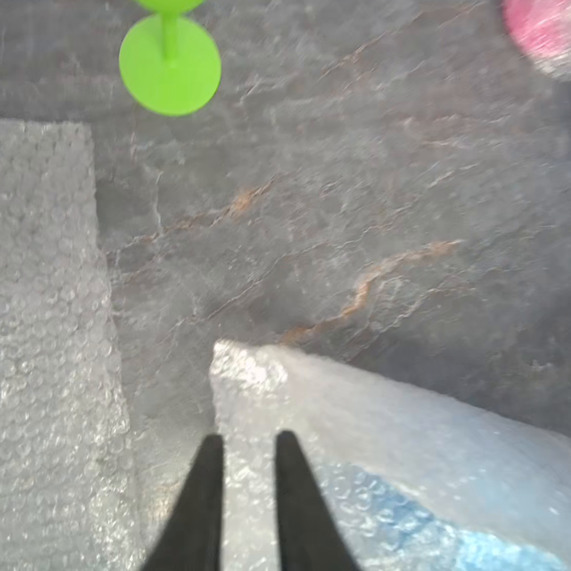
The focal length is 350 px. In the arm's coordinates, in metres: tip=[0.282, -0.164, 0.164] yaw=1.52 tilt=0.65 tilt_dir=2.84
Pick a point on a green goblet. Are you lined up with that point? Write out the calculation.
Green goblet: at (167, 56)
Where the gripper would land if lowered vertically: (200, 371)
Gap right in the picture: about -0.029 m
Gap up in the picture: about 0.213 m
Picture right, in the arm's axes = (cos(yaw), sin(yaw)) = (cos(1.52), sin(1.52)) = (0.051, 0.999)
Picture up, in the arm's axes = (-sin(yaw), cos(yaw)) = (-0.999, 0.051)
Move = gap right * picture right + gap up * picture up = -0.029 * (0.051, 0.999) + 0.213 * (-0.999, 0.051) = (-0.214, -0.018) m
Target = tip + move = (0.282, -0.164) + (-0.214, -0.018) = (0.068, -0.182) m
Distance to move = sqrt((-0.214)^2 + (-0.018)^2) = 0.215 m
Lined up (within 0.02 m)? 0.215 >= 0.02, so no
